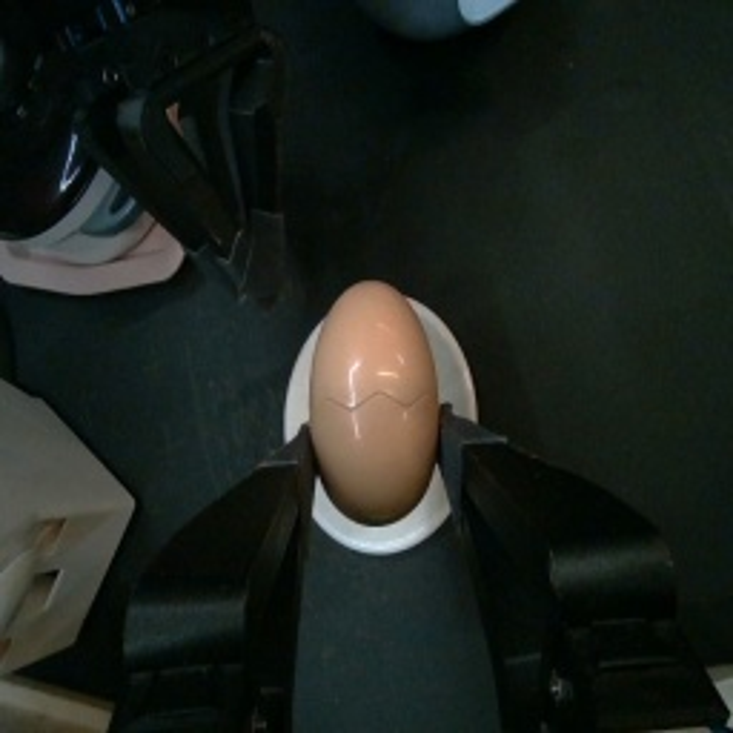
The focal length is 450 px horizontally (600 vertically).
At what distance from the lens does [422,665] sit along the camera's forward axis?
0.227 metres

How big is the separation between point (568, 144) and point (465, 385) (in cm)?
11.6

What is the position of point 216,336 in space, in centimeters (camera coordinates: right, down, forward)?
(-9.4, -1.5, 27.8)

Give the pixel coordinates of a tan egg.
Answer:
(379, 387)

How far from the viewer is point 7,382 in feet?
0.961

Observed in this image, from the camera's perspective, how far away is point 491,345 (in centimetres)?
24.0

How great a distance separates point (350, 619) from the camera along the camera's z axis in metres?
0.238

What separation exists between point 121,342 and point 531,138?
0.886ft

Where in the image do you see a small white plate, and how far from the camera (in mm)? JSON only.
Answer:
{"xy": [450, 370], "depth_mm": 238}

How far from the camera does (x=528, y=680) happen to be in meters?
0.099

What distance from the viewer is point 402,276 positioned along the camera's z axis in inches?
10.10

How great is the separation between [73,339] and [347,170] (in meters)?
0.205

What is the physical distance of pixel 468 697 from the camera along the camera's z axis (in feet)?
0.723

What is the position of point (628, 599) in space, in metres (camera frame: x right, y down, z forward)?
(0.042, 0.028, 0.072)

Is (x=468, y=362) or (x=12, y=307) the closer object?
(x=468, y=362)

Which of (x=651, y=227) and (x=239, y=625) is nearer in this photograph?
(x=239, y=625)

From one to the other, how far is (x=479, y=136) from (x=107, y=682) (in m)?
0.325

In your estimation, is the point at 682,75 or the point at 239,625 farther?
the point at 682,75

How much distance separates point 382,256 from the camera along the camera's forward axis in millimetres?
261
